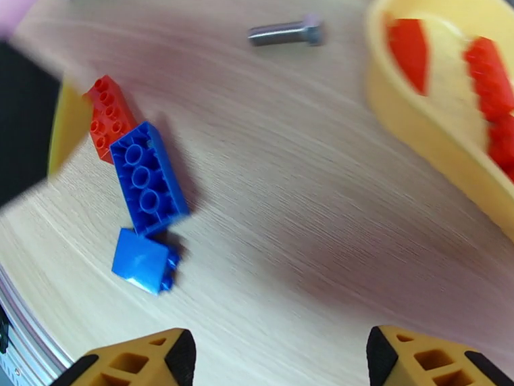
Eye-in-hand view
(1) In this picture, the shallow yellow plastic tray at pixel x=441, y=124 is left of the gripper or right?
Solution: right
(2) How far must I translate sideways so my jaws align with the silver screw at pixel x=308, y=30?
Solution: 2 centimetres right
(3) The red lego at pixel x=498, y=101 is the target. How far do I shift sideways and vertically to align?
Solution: 16 centimetres right, 8 centimetres up
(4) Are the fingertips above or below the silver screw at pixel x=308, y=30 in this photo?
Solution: below
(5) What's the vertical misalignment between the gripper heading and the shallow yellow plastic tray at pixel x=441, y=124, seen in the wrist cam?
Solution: 7 centimetres up
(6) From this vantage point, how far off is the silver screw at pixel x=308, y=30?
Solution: 16 centimetres
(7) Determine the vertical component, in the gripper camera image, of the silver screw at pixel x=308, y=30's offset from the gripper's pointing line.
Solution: 11 centimetres up
